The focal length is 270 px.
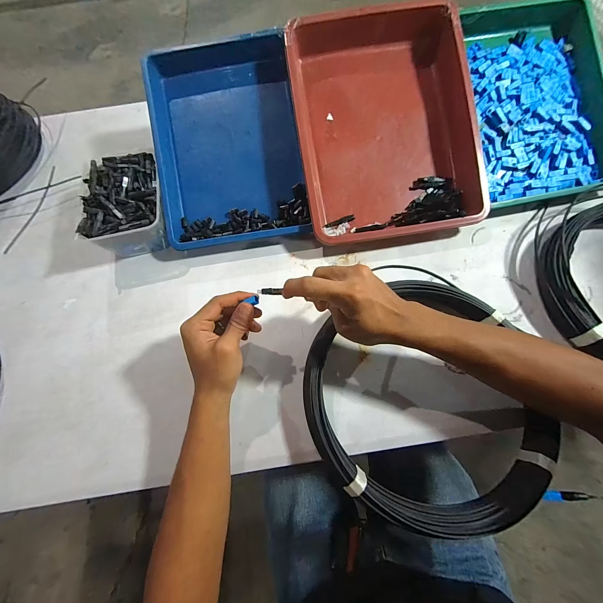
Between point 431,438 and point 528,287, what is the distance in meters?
0.26

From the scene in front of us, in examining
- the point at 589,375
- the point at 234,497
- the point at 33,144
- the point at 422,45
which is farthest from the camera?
the point at 234,497

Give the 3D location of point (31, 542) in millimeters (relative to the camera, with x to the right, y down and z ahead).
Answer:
(-897, 800, 913)

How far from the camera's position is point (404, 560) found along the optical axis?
0.39 metres

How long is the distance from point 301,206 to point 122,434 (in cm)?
41.3

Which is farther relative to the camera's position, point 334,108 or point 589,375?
point 334,108

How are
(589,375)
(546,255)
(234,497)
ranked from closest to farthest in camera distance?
(589,375) < (546,255) < (234,497)

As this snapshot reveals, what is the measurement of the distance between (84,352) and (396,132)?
59.3cm

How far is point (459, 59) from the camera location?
0.41 metres

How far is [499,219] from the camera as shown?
0.45 m

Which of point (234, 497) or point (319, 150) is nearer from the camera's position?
point (319, 150)

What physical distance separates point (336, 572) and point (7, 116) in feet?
3.13

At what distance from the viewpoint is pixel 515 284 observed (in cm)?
40.5

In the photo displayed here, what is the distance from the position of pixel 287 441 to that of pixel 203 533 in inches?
4.68

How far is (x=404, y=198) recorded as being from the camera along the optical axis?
458 mm

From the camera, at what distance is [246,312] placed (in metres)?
0.30

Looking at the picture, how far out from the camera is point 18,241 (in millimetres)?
481

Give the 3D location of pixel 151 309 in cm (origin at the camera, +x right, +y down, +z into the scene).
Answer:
(-23.0, 1.2, 42.0)

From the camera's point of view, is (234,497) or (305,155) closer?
(305,155)

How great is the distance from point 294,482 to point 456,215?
19.71 inches

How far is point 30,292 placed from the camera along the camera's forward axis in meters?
0.44

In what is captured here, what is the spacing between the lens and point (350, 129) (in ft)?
1.51

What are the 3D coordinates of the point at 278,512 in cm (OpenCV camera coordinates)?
(-3.8, 34.8, 45.3)
